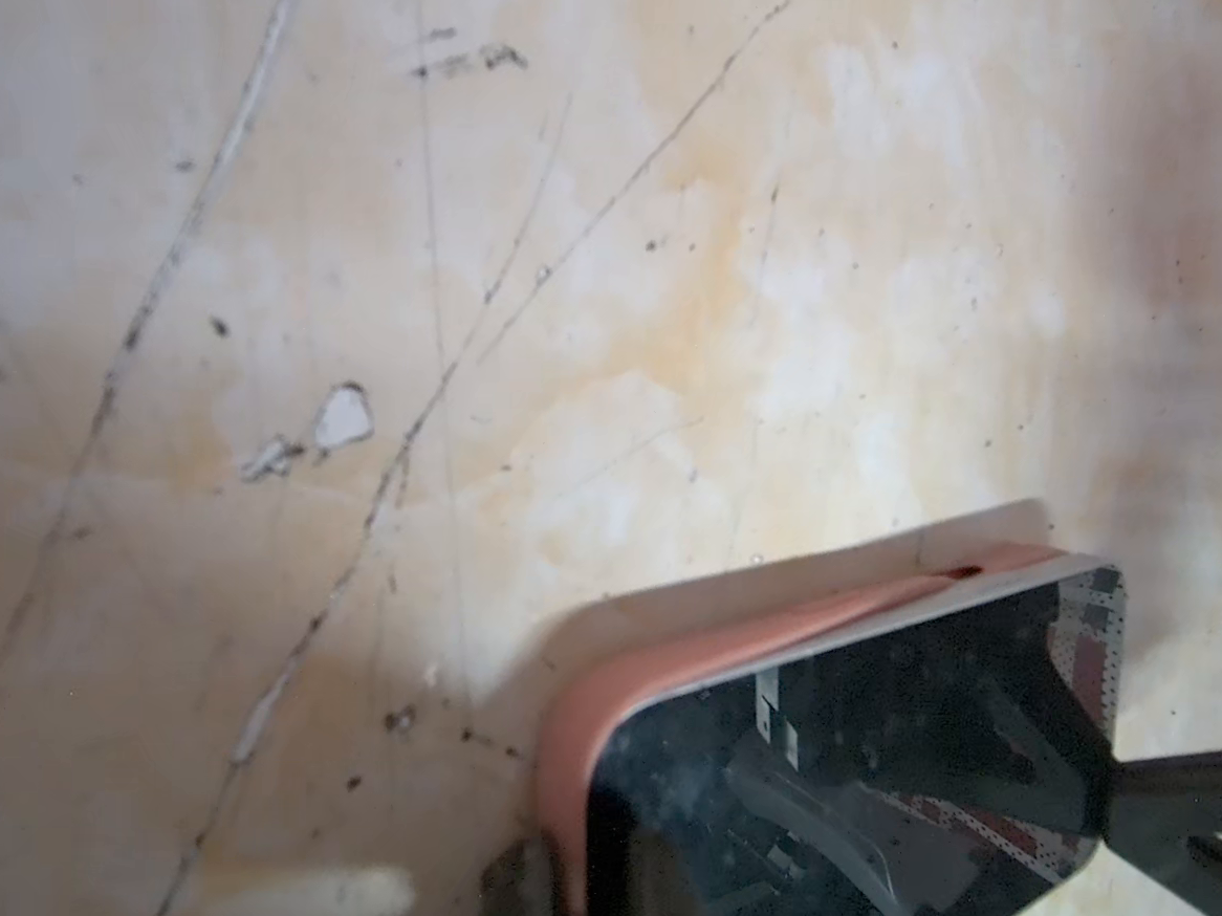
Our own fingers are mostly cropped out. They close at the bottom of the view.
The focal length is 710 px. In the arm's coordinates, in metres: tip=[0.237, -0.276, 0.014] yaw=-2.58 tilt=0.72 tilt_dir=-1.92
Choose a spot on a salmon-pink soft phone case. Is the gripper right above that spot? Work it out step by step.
Salmon-pink soft phone case: pixel (565, 726)
Going straight down, the gripper lands at: (582, 887)
Gap right in the image ~ 0.001 m
Gap up in the image ~ 0.018 m
Image right, in the arm's axes = (cos(yaw), sin(yaw)) = (cos(-2.58), sin(-2.58)) = (-0.846, -0.533)
Image up, in the arm's axes = (-sin(yaw), cos(yaw)) = (0.533, -0.846)
Move = gap right * image right + gap up * image up = 0.001 * (-0.846, -0.533) + 0.018 * (0.533, -0.846) = (0.009, -0.016) m
New position = tip + move = (0.237, -0.276) + (0.009, -0.016) = (0.246, -0.292) m
Length of the move = sqrt(0.009**2 + (-0.016)**2) = 0.018 m
Lined up (within 0.02 m)? 0.018 < 0.02, so yes
